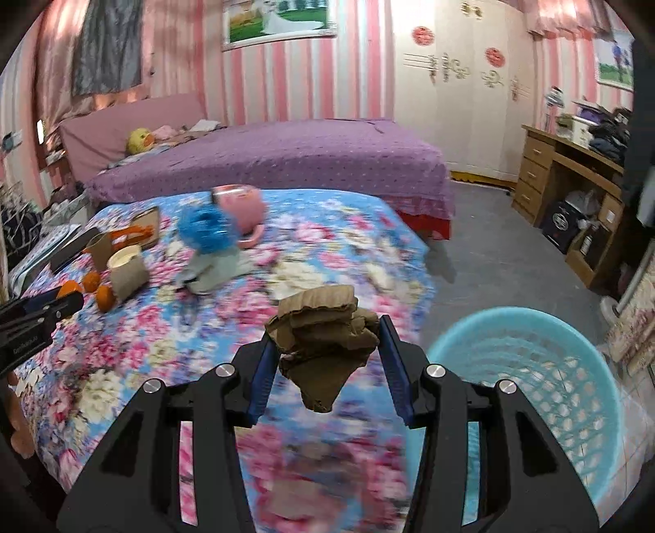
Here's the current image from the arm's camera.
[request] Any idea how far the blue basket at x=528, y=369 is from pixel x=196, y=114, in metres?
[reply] About 3.40m.
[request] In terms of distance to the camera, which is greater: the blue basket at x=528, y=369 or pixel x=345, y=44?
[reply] Pixel x=345, y=44.
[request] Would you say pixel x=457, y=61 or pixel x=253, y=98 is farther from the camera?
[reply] Pixel x=253, y=98.
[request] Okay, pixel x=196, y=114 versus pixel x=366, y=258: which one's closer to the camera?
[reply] Pixel x=366, y=258.
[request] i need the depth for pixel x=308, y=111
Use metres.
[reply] About 2.53m.
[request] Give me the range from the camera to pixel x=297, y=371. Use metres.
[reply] About 0.10m.
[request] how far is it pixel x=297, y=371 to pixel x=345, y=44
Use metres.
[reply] About 3.09m.
